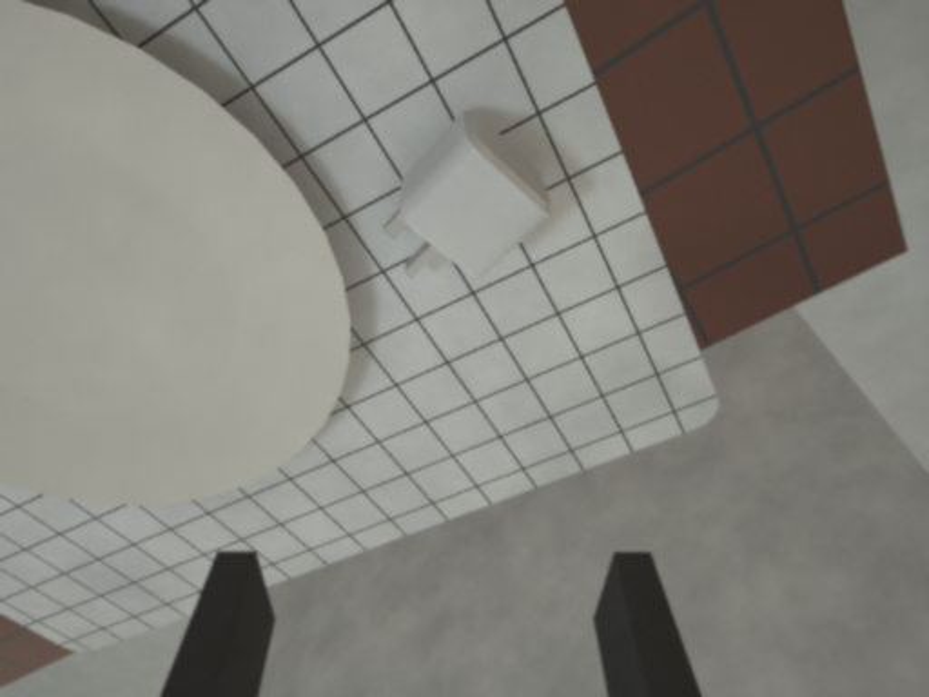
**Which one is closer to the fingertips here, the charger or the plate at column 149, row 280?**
the charger

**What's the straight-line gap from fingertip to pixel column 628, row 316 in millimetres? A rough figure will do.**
roughly 215 millimetres

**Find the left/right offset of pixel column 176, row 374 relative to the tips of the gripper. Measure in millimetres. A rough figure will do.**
left: 129 millimetres

